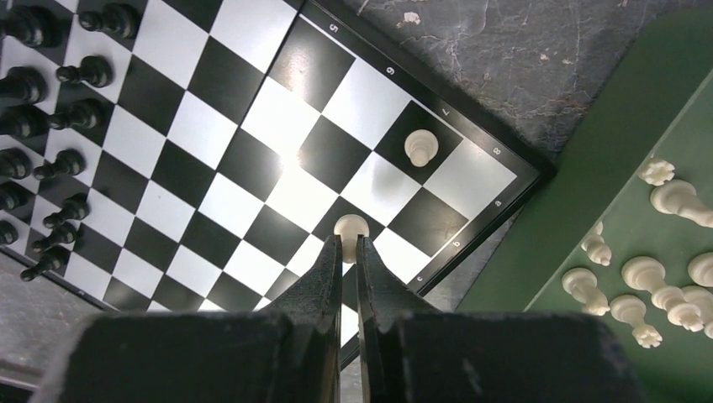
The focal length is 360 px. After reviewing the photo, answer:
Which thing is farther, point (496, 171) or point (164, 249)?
point (164, 249)

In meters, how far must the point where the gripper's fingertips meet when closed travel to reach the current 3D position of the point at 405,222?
0.058

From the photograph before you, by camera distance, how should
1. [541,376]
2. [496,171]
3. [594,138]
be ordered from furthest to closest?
[496,171], [594,138], [541,376]

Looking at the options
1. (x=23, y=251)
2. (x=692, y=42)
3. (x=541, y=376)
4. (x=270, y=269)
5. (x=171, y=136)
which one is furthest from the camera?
(x=23, y=251)

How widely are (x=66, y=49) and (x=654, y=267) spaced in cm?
33.2

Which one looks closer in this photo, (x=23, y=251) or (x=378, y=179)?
(x=378, y=179)

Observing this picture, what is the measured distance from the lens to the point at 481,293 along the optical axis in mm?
207

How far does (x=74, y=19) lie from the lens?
17.9 centimetres

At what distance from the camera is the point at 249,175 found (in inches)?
7.93

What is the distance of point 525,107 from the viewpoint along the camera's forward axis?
0.178 meters

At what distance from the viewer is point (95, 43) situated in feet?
0.599

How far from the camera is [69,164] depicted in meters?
0.211

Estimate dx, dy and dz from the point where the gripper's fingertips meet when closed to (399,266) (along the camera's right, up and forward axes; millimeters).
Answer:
(28, -20, 62)

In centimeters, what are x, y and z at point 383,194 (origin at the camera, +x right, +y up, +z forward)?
(1.5, 0.4, 19.3)

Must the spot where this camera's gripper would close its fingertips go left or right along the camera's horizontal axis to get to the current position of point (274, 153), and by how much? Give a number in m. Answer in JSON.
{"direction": "left", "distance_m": 0.041}

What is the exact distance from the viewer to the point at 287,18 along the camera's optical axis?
16.3 cm

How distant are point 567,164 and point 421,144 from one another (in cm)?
7.0

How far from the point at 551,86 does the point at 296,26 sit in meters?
0.123

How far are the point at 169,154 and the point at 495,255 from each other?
0.195 metres

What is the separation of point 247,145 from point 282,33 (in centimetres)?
6.0

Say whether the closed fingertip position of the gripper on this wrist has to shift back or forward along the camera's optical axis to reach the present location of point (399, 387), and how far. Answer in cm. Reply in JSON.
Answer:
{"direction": "back", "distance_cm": 11.4}

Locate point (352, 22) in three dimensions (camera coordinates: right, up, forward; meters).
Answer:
(-0.001, 0.080, 0.160)

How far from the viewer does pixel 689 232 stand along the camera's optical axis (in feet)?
0.623

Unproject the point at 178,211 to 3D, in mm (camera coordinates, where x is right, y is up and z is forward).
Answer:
(-108, -6, 221)

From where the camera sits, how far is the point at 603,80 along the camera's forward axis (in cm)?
16.7

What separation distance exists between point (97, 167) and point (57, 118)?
0.106ft
